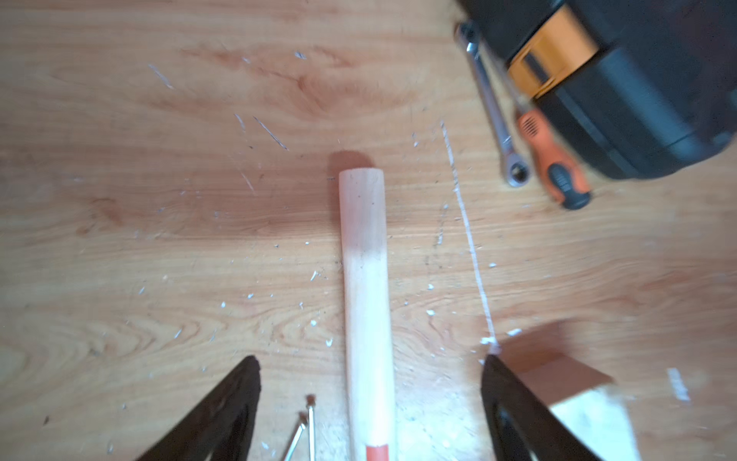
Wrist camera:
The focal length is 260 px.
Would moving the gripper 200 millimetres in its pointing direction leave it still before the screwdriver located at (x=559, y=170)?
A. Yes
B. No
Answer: B
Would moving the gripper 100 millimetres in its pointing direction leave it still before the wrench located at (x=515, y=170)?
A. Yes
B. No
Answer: A
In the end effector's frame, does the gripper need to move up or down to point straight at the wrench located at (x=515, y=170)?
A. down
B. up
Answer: B
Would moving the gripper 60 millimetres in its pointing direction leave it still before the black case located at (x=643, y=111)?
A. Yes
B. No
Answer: A
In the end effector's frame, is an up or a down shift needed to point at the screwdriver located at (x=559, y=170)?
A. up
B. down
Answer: A
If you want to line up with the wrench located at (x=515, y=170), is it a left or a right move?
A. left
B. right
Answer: B
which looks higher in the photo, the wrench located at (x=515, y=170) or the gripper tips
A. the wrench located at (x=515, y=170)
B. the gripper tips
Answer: A
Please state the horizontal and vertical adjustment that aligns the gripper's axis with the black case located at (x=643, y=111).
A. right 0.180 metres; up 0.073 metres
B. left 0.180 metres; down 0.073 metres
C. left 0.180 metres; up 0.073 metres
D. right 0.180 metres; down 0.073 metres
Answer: A
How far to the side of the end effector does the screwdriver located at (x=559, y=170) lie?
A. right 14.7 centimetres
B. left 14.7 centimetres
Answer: A
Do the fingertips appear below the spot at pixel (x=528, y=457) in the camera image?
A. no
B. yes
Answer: A
